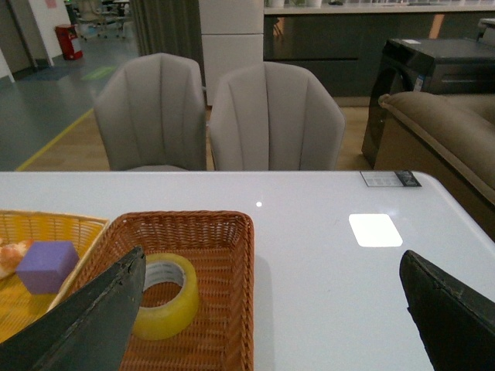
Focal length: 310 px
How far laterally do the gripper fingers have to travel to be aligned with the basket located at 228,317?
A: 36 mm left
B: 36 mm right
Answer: A
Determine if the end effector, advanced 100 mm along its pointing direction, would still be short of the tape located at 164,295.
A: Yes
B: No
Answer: A
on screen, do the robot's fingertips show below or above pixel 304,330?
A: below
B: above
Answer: B
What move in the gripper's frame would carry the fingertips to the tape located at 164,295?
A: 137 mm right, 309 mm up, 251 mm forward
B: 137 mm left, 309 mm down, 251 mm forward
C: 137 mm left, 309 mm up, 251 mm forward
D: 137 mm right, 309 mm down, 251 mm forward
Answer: B
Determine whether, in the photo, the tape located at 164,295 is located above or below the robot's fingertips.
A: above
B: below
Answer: B
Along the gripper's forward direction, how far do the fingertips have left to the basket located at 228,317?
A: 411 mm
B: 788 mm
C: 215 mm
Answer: C
